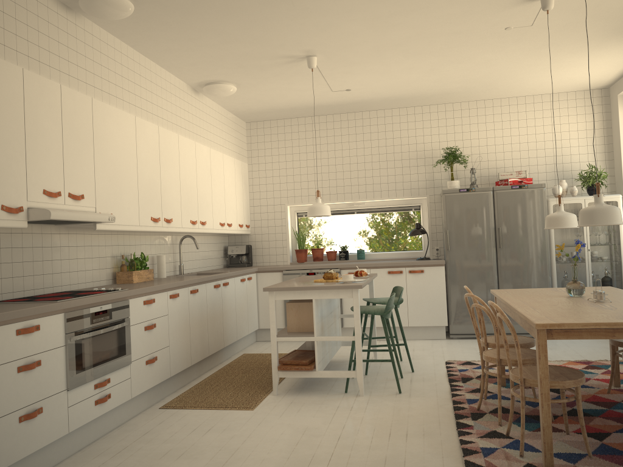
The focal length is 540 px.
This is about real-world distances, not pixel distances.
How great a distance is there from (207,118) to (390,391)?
358 centimetres

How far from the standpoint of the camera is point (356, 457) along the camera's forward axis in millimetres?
2996

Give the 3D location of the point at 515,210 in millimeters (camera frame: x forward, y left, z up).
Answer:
(6172, -2335, 216)

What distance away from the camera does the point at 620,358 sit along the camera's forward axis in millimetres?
5010

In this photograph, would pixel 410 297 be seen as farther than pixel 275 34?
Yes

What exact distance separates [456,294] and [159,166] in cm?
363

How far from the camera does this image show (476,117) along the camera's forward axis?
678 centimetres

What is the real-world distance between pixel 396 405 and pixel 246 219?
12.6 ft

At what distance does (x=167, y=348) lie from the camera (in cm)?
434

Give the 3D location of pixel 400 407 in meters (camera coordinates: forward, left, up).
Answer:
(3.86, -0.63, -1.27)

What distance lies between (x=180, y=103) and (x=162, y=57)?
0.67m

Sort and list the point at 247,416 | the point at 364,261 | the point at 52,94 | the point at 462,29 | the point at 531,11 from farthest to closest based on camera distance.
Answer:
the point at 364,261
the point at 462,29
the point at 531,11
the point at 247,416
the point at 52,94

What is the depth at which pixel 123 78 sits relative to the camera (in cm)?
434

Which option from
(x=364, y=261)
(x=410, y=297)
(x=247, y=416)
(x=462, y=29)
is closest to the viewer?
(x=247, y=416)

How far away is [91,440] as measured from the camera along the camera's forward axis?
3.41 metres

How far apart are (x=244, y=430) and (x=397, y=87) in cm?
408

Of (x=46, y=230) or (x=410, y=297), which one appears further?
(x=410, y=297)

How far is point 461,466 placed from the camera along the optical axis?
9.25ft

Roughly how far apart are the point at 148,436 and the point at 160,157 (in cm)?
245

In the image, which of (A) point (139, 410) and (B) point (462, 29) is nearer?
(A) point (139, 410)

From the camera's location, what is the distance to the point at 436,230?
6853mm

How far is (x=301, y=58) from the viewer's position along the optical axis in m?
4.95

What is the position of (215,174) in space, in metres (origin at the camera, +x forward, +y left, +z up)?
(6.18, 1.10, 0.63)
